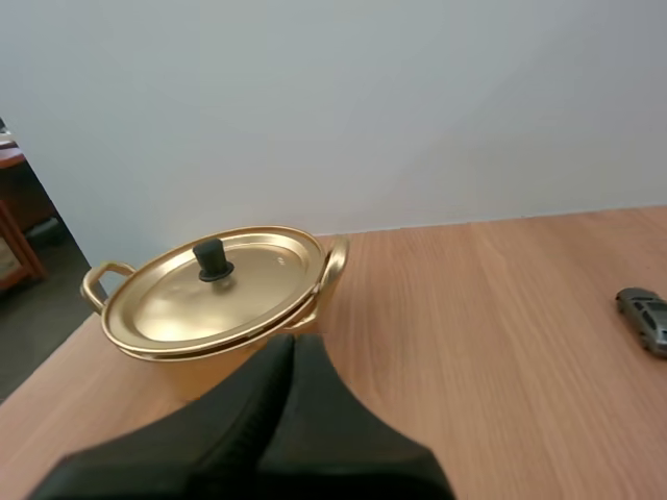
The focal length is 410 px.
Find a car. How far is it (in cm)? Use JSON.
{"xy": [646, 317], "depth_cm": 27.5}
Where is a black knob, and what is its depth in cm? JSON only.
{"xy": [213, 259], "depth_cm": 30.1}
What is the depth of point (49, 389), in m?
0.339
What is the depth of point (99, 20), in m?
0.412
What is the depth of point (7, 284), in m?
2.111
